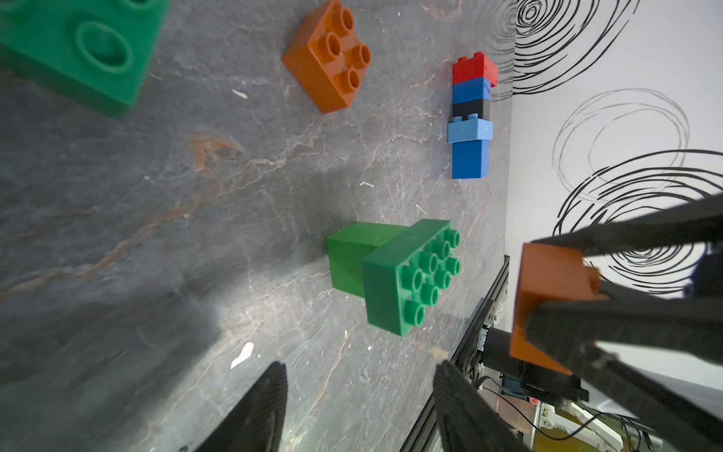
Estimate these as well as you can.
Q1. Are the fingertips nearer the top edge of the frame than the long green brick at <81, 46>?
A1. no

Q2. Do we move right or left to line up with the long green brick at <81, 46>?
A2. left

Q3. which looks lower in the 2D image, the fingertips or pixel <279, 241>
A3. the fingertips

